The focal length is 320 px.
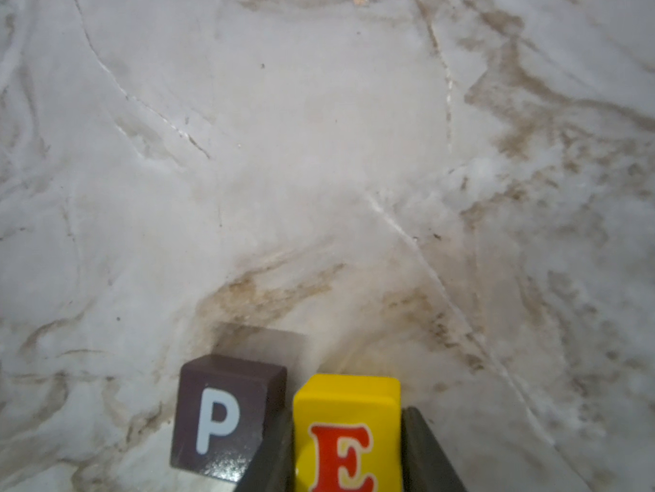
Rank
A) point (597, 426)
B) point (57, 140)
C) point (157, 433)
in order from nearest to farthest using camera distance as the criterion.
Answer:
point (597, 426), point (157, 433), point (57, 140)

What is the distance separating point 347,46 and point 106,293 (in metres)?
0.125

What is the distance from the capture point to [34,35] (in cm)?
15.3

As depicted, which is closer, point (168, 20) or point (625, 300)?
point (625, 300)

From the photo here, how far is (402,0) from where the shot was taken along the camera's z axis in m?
0.110

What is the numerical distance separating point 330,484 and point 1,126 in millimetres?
192

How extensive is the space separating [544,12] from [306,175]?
9.1 cm

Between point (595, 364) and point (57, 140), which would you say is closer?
point (595, 364)

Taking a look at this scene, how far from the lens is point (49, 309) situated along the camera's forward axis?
138 mm

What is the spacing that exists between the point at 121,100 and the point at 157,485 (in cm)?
13.7

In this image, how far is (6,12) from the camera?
15.8 centimetres

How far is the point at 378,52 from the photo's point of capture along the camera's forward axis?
0.111 meters

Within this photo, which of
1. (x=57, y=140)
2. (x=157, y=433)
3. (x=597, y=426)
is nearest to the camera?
(x=597, y=426)

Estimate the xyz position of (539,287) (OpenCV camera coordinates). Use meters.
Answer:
(0.064, 0.011, 0.092)

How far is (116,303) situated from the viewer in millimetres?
130

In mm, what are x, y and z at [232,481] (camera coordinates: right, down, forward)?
(-27, 64, 97)

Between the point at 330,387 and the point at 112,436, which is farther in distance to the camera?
the point at 112,436

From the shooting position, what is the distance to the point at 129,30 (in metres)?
0.140

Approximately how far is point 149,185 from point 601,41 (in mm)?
162

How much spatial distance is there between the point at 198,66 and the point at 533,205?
130 millimetres

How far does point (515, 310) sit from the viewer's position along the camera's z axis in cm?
9.4

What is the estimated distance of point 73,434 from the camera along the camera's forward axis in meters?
0.130

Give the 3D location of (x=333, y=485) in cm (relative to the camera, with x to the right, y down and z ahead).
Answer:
(0.2, 5.8, 8.4)
